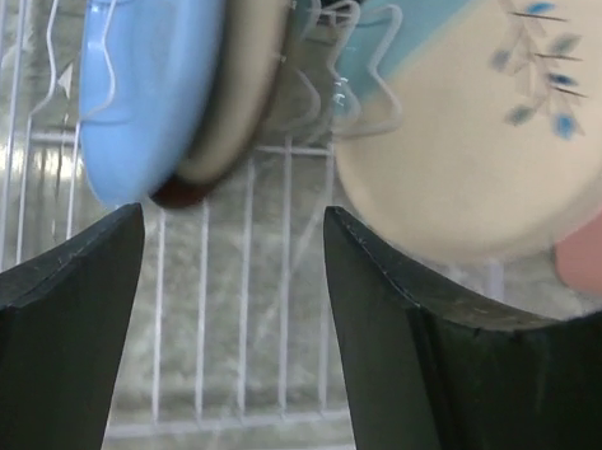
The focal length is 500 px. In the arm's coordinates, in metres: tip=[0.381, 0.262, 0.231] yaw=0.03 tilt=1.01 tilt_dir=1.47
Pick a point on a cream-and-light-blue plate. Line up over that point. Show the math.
Cream-and-light-blue plate: at (512, 69)
Spot straight below the gripper: (185, 217)
Gap right in the image ≈ 0.164 m
Gap up in the image ≈ 0.079 m
Image right, in the arm's axes = (cos(yaw), sin(yaw)) = (cos(0.03), sin(0.03)) = (1.000, 0.030)
Image up, in the arm's axes = (-sin(yaw), cos(yaw)) = (-0.030, 1.000)
Move = gap right × image right + gap up × image up = 0.164 × (1.000, 0.030) + 0.079 × (-0.030, 1.000) = (0.162, 0.084) m
Target = tip + move = (0.381, 0.262) + (0.162, 0.084) = (0.543, 0.346) m
Distance to move = √(0.162² + 0.084²) = 0.182 m
Lined up already (within 0.02 m)? 0.182 ≥ 0.02, so no
